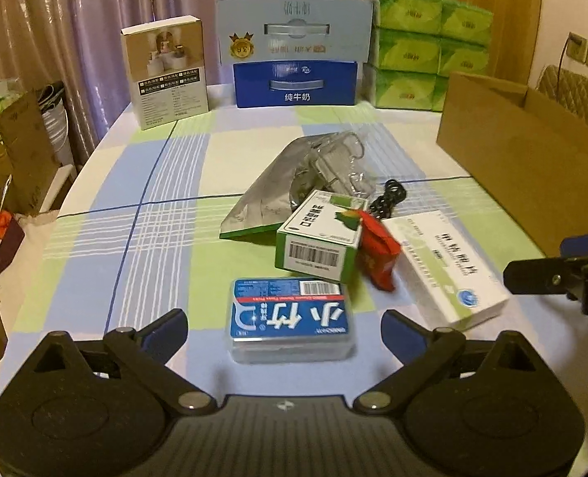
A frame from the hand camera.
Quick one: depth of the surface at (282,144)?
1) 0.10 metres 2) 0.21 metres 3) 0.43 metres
3
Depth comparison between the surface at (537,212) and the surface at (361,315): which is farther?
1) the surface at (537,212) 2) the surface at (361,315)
1
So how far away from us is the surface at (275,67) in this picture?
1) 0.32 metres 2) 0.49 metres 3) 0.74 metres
2
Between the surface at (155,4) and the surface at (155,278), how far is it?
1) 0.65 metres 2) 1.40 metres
2
